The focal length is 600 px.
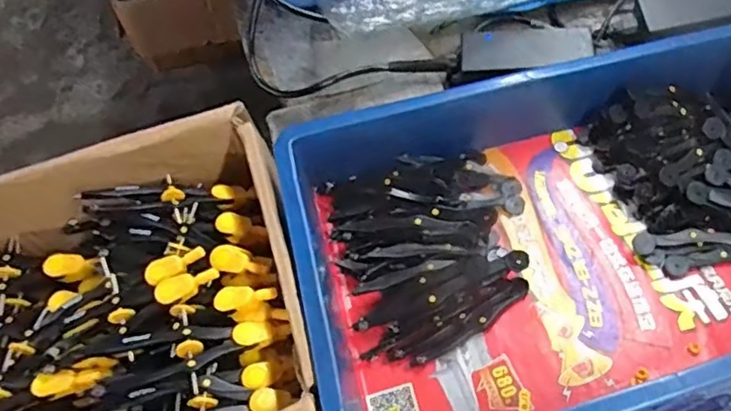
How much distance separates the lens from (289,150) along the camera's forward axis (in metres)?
0.49

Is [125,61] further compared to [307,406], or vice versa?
[125,61]

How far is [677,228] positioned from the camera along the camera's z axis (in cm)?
45.8

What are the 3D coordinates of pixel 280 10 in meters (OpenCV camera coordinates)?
(-0.090, -0.215, 0.700)

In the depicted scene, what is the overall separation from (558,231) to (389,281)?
150 millimetres

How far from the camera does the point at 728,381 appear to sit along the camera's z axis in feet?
1.32

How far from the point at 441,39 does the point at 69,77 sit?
1.17 metres

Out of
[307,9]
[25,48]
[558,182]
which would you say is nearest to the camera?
[558,182]

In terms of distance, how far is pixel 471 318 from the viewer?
1.478 feet

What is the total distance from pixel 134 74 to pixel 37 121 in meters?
0.24

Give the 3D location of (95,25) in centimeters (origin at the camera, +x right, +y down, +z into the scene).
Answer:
(-66.5, -45.0, 166.3)

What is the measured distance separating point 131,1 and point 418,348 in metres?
1.21

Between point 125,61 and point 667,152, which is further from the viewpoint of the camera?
point 125,61

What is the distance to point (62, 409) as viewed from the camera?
47.5 cm

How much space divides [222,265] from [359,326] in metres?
0.12

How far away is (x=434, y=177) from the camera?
0.50 m

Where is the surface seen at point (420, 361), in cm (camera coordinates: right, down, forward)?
(4.2, 11.9, 44.5)

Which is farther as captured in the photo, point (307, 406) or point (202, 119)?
point (202, 119)

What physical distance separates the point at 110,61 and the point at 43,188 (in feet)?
3.81

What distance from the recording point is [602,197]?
50.1 cm

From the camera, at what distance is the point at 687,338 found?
422 mm

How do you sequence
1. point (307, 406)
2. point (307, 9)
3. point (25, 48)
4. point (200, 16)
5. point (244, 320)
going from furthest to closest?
point (25, 48) → point (200, 16) → point (307, 9) → point (244, 320) → point (307, 406)

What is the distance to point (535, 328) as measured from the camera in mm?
447
